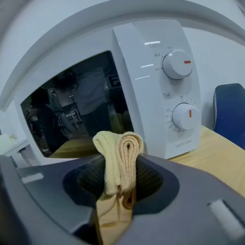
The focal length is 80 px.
Point column 108, row 153 lies at roughly 0.10 metres from the camera.
The cloth at column 117, row 151 sits 0.10 metres from the camera.
The photo places point column 191, row 76 at a depth of 0.09 metres.
Point column 192, row 97 sits 0.10 metres from the camera.
Along the camera's viewing axis, point column 172, row 166 is 0.07 metres out.
The cloth at column 117, row 151 lies at a distance from point column 191, row 76 of about 0.15 metres.
Point column 141, row 143 sits 0.10 metres from the camera.
